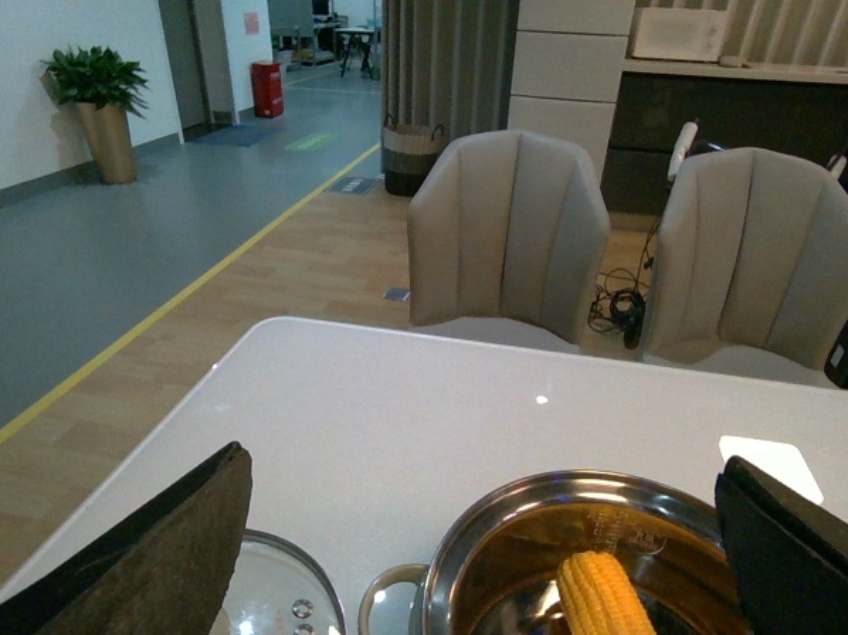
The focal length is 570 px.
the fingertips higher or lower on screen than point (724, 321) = lower
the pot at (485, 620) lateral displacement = 3.0 cm right
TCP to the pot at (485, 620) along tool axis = 16.2 cm
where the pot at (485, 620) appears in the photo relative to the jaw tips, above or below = below
